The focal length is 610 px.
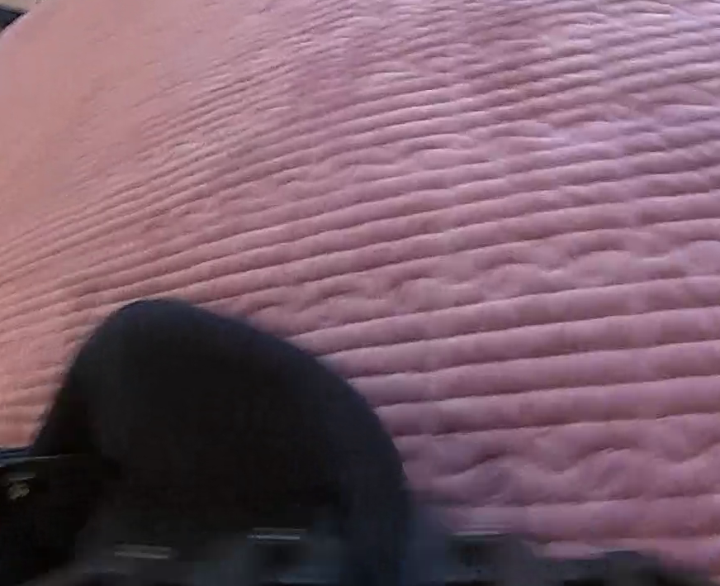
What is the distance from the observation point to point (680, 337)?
0.631 feet

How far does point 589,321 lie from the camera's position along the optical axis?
0.213m

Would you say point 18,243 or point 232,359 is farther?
point 18,243

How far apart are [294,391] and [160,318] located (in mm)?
60

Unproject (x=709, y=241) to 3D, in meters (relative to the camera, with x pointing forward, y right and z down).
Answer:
(0.204, 0.131, -0.022)

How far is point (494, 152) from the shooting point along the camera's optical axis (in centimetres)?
27.5

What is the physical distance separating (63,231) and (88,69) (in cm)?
28.8

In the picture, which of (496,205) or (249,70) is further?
(249,70)

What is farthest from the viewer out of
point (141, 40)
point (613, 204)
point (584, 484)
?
point (141, 40)

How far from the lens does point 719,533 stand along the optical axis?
154 mm

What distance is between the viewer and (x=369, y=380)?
244 mm

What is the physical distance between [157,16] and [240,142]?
0.341m

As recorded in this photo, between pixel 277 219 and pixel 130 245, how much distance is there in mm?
122

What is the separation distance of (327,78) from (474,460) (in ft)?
0.852

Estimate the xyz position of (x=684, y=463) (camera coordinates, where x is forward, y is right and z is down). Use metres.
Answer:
(0.171, 0.104, 0.052)

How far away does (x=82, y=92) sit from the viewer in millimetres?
588

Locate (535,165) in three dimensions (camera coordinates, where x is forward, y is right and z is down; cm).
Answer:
(26.1, 7.7, -5.7)

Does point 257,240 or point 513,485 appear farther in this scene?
point 257,240

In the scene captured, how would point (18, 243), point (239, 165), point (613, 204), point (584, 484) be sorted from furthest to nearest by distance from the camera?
point (18, 243)
point (239, 165)
point (613, 204)
point (584, 484)

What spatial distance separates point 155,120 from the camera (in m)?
0.456

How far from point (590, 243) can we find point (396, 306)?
0.084 m

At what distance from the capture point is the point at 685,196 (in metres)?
0.218

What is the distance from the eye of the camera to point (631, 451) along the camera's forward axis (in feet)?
0.596
